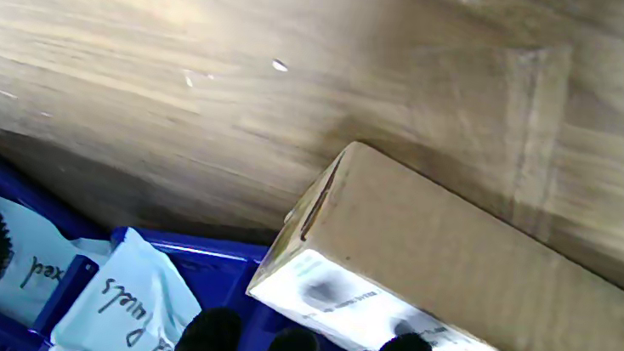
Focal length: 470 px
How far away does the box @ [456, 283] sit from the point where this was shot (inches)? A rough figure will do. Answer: The camera sees the box @ [456, 283] at a depth of 5 in.
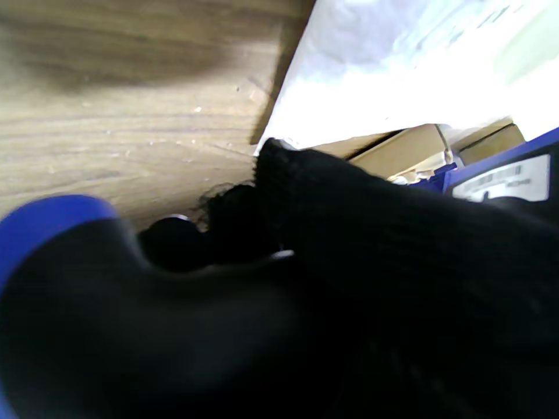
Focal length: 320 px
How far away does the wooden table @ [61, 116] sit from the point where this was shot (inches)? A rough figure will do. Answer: The camera sees the wooden table @ [61, 116] at a depth of 4 in.
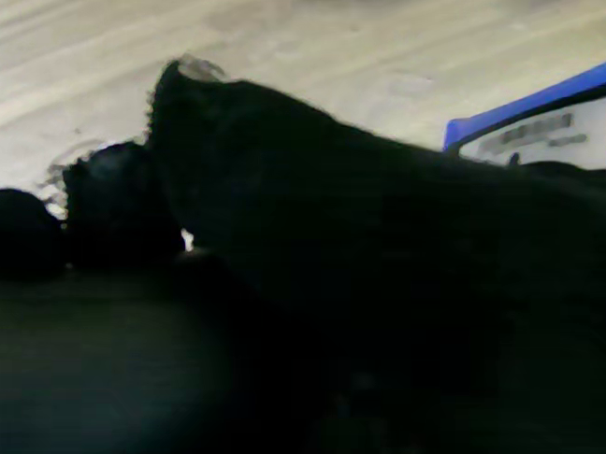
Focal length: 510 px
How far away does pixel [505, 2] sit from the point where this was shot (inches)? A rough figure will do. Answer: The camera sees pixel [505, 2] at a depth of 6 in.
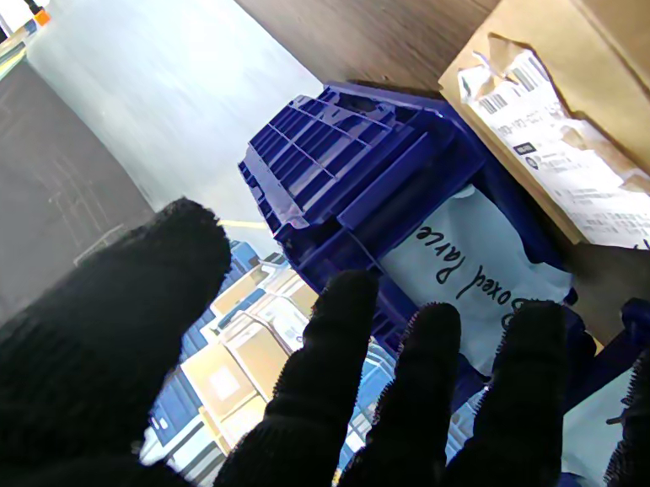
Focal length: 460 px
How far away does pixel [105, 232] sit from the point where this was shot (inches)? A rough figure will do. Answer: The camera sees pixel [105, 232] at a depth of 30 in.
